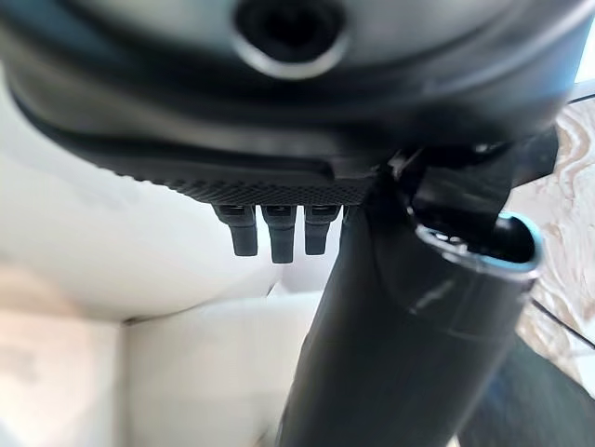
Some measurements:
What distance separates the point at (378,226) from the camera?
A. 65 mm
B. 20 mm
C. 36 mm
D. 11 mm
A. 65 mm
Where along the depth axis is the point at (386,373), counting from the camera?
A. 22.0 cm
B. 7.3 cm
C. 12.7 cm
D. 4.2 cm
B. 7.3 cm
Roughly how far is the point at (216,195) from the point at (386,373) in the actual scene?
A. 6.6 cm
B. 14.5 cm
A. 6.6 cm
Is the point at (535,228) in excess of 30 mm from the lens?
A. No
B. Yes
B. Yes
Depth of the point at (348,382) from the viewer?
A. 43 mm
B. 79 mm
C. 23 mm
B. 79 mm
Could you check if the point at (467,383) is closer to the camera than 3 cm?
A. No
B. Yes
A. No
